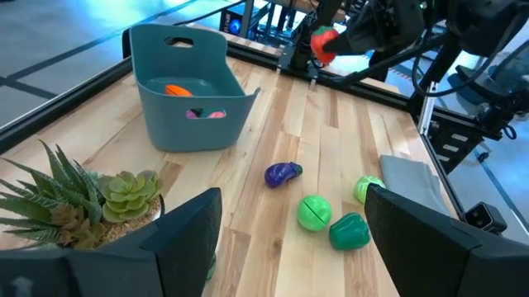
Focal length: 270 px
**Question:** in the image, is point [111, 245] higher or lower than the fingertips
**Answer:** In the image, point [111, 245] appears lower than the fingertips.

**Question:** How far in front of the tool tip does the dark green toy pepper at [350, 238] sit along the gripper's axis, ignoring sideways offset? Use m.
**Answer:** 0.205 meters ahead.

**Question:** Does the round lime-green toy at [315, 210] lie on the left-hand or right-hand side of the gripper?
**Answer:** Right, no doubt.

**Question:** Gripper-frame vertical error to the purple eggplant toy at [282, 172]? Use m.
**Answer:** The TCP, moving up or down in gripper coordinates to center on the purple eggplant toy at [282, 172], needs to go 0.123 meters down.

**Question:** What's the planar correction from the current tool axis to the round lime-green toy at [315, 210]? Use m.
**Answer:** The in-plane displacement from the gripper axis to the round lime-green toy at [315, 210] amounts to 0.056 meters right and 0.149 meters down.

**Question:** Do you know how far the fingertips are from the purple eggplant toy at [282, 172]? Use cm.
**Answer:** The gap is 32.2 centimeters.

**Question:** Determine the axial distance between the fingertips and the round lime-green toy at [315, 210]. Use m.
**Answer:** About 0.224 meters, forward only.

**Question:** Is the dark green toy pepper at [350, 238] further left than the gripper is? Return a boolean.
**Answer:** false

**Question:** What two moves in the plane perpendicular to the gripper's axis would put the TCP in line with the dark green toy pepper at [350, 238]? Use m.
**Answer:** Move the gripper 0.102 meters right and 0.180 meters down.

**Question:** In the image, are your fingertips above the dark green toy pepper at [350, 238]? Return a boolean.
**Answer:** True.

